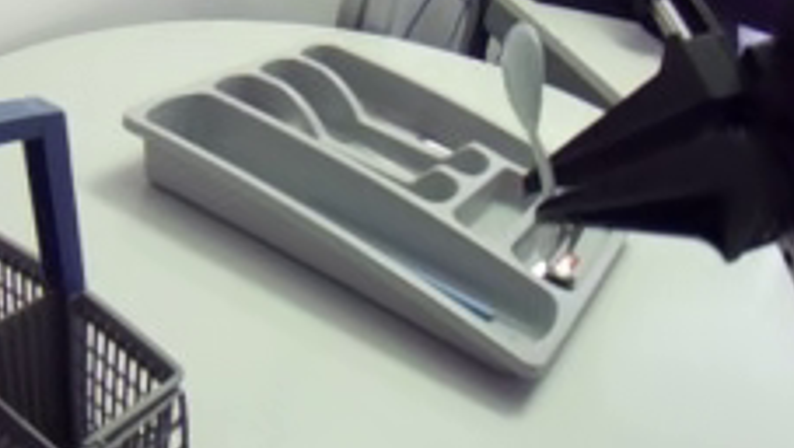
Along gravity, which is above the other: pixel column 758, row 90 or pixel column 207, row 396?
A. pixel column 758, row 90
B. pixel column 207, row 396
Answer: A
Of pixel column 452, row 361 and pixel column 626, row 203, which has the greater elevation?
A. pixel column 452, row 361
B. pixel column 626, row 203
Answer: B
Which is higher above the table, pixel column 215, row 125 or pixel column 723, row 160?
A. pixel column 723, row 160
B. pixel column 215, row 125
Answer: A
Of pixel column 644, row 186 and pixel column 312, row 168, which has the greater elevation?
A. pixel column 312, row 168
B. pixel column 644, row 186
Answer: B
